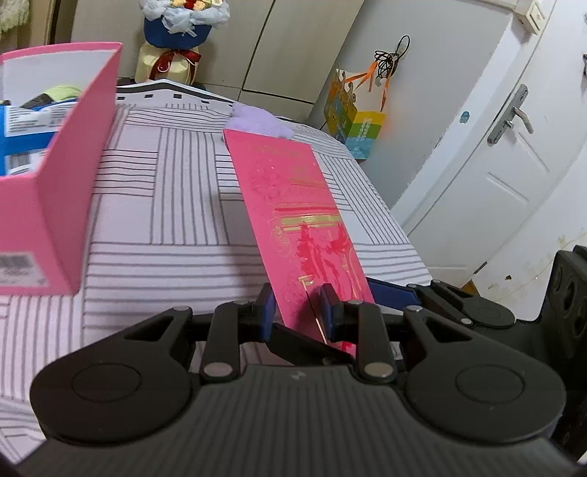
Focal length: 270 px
Prompt: How far is the surface at (142, 195) from me, looking through this camera? A rough figure will do.
Response: 0.24m

Prompt: Taking depth into account, what's the distance between the surface at (473, 86) and the white door at (514, 165)? A rough figure will do.
Response: 0.42m

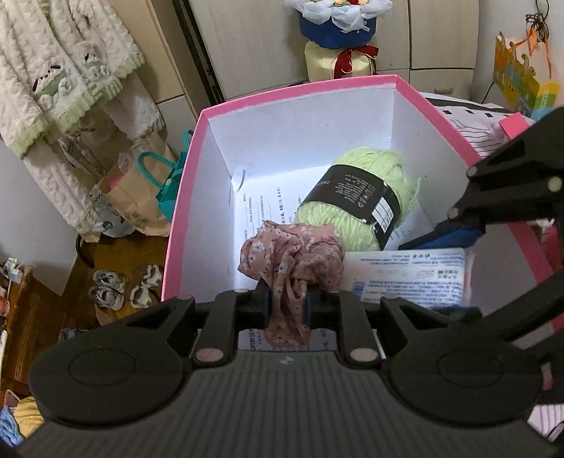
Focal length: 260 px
Prompt: How far is the black label at (356, 197) from me, looking through this camera? A rough figure will do.
Response: 0.18m

Prompt: Taking depth into account, what's the distance between the blue flower bouquet at (338, 31) and the pink floral cloth at (292, 260)? A rough figure will do.
Response: 0.60m

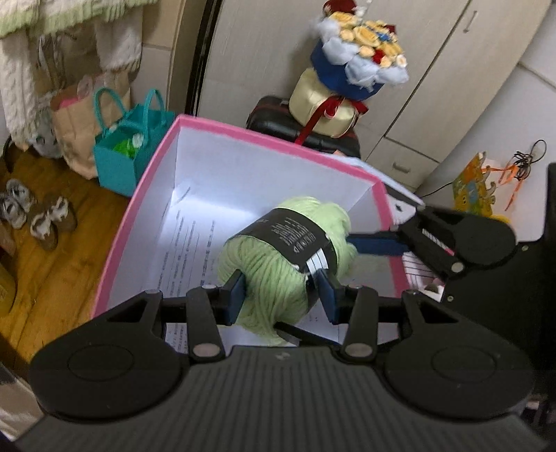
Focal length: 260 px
Prompt: How far is the pink rectangular cardboard box at (139, 195) from me, looking through this camera? A rough figure will do.
Response: 0.15m

Prompt: Taking depth into account, what's the distance between the pink rectangular cardboard box at (139, 195) and the surface at (454, 298)? A rough figure will do.
Response: 0.19m

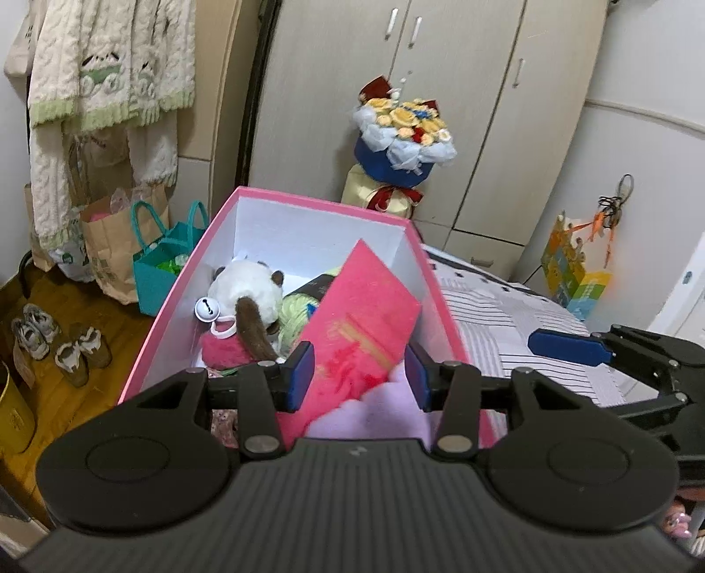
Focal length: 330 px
Prompt: How far is the flower bouquet at (403, 128) from me, looking through this camera? A rough figure will do.
Response: 0.68m

Prompt: Taking depth into account, what's the distance between the leaning red card at (365, 317) and the flower bouquet at (403, 128)? A rough figure will do.
Response: 0.58m

